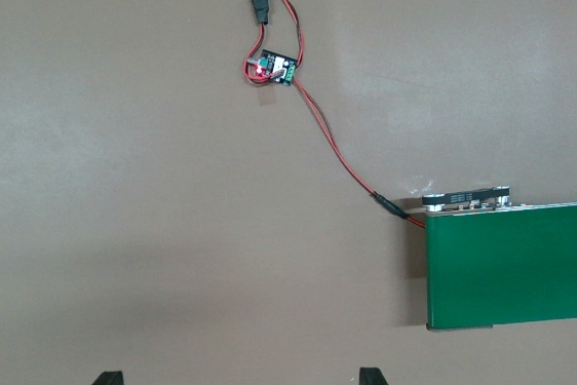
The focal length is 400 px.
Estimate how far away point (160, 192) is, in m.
0.564
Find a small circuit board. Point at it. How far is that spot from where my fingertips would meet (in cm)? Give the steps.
Where the fingertips would meet: at (244, 378), depth: about 16.4 cm
Small circuit board: at (271, 64), depth: about 52.6 cm
Ahead = object depth - fingertip depth = 52.6 - 16.4 = 36.2 cm
Right of the fingertips: about 1.4 cm
Down from the fingertips: about -28.0 cm
Distance = sqrt(ahead^2 + right^2 + down^2) = sqrt(36.2^2 + 1.4^2 + (-28.0)^2) = 45.8 cm
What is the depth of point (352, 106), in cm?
54.0
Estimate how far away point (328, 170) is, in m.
0.554
